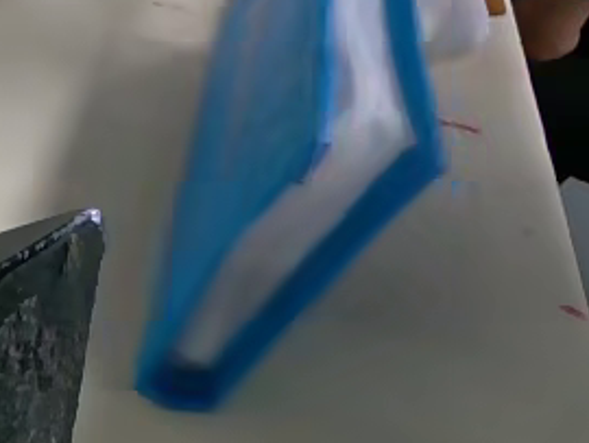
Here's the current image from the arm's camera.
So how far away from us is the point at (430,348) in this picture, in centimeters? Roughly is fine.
Looks like 23 cm.
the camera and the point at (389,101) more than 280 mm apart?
no
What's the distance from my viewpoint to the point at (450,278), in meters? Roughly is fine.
About 0.25 m.
